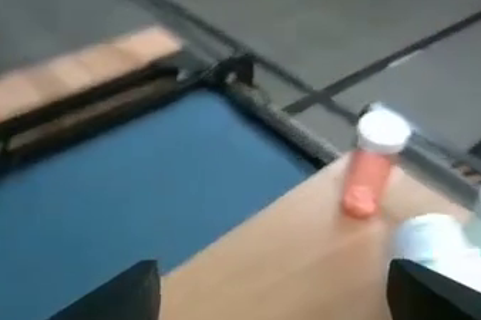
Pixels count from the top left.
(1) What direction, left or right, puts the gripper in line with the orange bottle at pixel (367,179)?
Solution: right
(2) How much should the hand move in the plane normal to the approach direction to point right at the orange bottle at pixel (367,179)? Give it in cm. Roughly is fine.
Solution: right by 6, down by 2
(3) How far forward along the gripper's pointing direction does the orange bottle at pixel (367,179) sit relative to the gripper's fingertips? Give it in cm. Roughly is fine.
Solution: 15
